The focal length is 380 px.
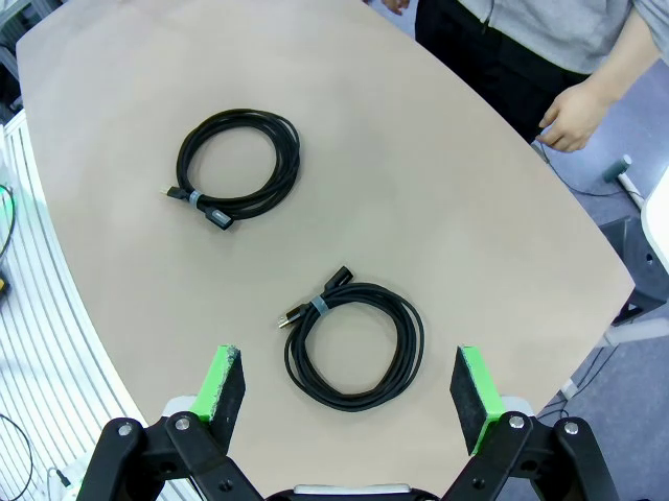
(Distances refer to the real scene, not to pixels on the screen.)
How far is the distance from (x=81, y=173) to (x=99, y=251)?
0.441ft

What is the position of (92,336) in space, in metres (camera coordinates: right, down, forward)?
(-0.407, 0.130, 0.533)

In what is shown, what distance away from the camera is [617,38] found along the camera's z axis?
379 mm

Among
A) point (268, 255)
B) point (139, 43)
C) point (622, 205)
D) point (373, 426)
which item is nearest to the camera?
point (373, 426)

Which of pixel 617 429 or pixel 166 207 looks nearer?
pixel 166 207

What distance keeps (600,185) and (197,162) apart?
5.552 feet

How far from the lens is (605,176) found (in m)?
1.40

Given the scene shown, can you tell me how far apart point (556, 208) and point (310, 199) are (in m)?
0.32

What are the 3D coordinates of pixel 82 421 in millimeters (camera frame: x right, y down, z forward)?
(-426, 272, 493)

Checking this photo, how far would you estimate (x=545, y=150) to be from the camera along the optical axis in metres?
1.45

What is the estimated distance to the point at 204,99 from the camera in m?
0.48

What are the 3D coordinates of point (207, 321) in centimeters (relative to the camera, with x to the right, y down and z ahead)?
(-14.2, 7.0, 39.9)

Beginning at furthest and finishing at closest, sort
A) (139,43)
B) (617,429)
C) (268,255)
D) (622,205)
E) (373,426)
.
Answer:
(622,205) → (617,429) → (139,43) → (268,255) → (373,426)

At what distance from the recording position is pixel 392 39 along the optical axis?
51.6 cm

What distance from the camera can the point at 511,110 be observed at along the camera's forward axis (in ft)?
2.05

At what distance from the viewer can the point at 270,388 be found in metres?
0.38

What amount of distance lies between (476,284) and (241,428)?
0.998 feet

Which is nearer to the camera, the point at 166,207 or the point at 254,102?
the point at 166,207

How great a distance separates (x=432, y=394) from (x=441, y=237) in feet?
0.58

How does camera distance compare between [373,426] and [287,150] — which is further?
[287,150]

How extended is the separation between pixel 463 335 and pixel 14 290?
79.2cm

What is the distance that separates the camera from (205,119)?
47.1 centimetres

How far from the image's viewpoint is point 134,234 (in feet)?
1.40
